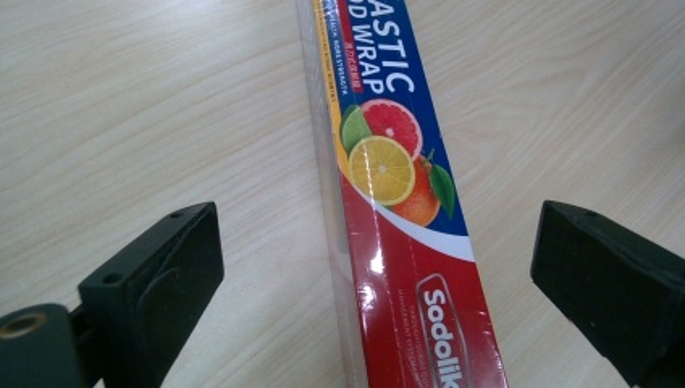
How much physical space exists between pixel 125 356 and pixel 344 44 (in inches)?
5.81

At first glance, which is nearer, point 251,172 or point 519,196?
point 251,172

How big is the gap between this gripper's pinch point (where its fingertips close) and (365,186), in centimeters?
3.2

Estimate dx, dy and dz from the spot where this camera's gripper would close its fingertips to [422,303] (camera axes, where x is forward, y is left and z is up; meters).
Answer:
(0.019, -0.021, -0.034)

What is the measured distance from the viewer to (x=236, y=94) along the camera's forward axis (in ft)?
0.69

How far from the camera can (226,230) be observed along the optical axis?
183 mm

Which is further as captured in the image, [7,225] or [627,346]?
[7,225]

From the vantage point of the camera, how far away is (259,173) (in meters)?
0.20

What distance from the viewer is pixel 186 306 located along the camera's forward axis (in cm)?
7.8

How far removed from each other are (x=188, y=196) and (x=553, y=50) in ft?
0.91

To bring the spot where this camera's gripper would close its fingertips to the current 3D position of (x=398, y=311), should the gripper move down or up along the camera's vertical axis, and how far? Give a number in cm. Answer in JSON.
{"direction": "down", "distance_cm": 3.6}

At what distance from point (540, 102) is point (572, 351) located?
16.0 centimetres

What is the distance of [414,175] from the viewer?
149 millimetres

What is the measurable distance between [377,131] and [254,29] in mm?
133

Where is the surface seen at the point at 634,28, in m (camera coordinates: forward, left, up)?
(0.286, -0.239, 0.136)

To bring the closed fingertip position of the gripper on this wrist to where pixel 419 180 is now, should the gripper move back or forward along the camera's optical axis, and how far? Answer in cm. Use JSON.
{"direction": "forward", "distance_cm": 3.6}

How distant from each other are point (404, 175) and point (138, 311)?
0.11 meters

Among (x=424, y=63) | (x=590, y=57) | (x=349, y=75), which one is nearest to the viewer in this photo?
(x=349, y=75)

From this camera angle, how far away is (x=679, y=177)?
24.0 centimetres

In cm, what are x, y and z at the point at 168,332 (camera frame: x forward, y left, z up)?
(7.1, 3.5, -2.8)

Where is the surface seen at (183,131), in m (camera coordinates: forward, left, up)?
(0.198, 0.090, 0.035)

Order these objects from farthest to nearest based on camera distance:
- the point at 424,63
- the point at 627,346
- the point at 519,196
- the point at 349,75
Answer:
the point at 424,63 > the point at 519,196 > the point at 349,75 > the point at 627,346

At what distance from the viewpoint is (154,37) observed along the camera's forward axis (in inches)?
8.51

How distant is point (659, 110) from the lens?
258mm

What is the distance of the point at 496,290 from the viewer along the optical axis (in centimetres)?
19.3

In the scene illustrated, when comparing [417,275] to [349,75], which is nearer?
[417,275]

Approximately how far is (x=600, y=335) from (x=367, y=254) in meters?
0.08
